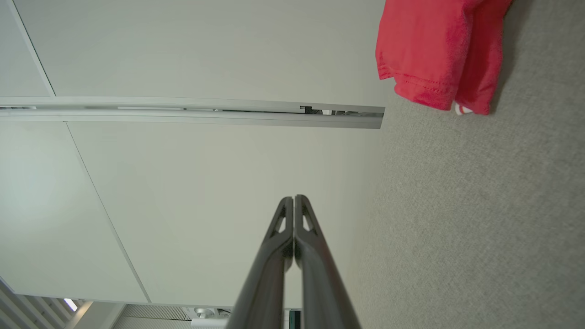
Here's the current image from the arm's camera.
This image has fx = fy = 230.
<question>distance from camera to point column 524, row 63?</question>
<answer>0.131 m</answer>
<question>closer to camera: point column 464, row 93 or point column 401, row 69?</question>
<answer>Point column 464, row 93</answer>
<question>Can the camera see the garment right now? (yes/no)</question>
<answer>Yes</answer>
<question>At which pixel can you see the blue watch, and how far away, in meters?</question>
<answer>Blue watch not found</answer>
